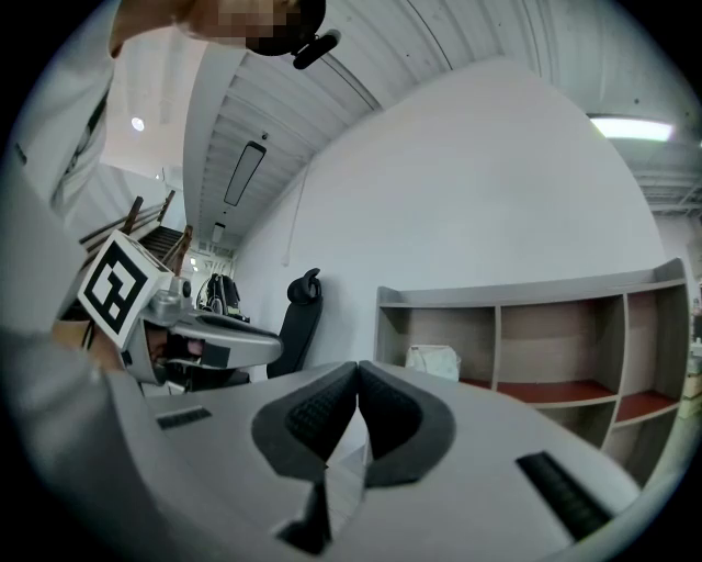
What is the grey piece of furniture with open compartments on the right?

A shelf unit

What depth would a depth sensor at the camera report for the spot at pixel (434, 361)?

36.0 centimeters

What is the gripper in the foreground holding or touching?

It doesn't appear to be holding any clear object between its fingertips.

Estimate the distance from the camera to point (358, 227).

81.0 centimeters

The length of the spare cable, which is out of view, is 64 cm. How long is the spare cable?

The spare cable is 64 cm long.

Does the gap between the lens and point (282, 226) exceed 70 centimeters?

yes

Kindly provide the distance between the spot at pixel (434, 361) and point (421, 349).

5.8 centimeters

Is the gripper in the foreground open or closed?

The gripper is closed, with its black fingertips together.

